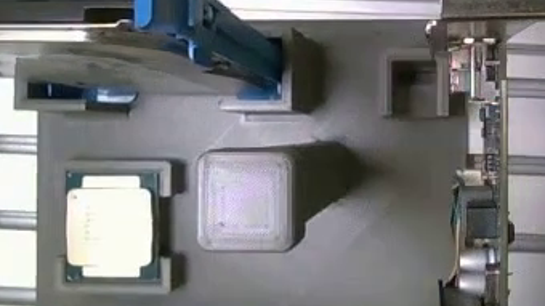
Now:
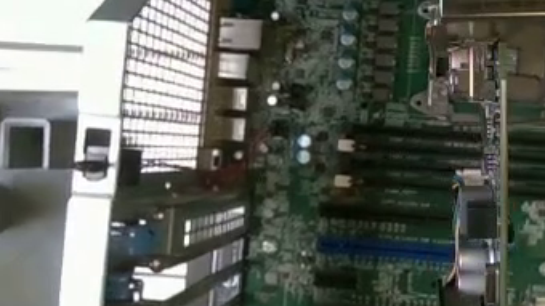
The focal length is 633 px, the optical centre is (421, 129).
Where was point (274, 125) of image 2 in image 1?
out of view
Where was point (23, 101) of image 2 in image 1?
[358, 34]
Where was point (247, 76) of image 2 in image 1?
out of view
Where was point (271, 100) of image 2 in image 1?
out of view
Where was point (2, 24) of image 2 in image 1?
out of view
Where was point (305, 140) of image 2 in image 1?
out of view
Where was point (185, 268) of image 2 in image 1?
out of view
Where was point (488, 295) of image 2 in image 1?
on the gripper
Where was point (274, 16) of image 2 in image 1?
out of view
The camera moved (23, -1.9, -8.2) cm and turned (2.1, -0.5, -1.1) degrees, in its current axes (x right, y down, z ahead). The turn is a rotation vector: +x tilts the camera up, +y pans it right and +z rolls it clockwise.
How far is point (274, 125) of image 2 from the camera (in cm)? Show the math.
Same point in image 1: out of view, so can't triangulate
Depth ≈ 37.9 cm
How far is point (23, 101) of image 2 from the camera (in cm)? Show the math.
Same point in image 1: (358, 34)
Lens distortion: too large to triangulate
Depth ≈ 40.6 cm
